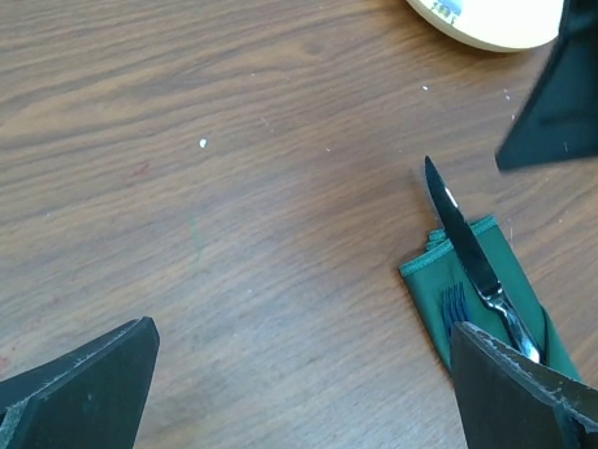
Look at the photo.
Prompt: Quick one: depth of the surface at (375, 211)? Answer in metres. No need to be exact. Leave out the unit.
Response: 0.36

Prompt: depth from camera for the surface at (199, 159)
Answer in metres. No need to be exact. Leave out the unit.
Response: 0.34

Prompt: The surface at (5, 47) is how far from the camera? Answer in metres. No need to be exact. Leave out the unit.
Response: 0.33

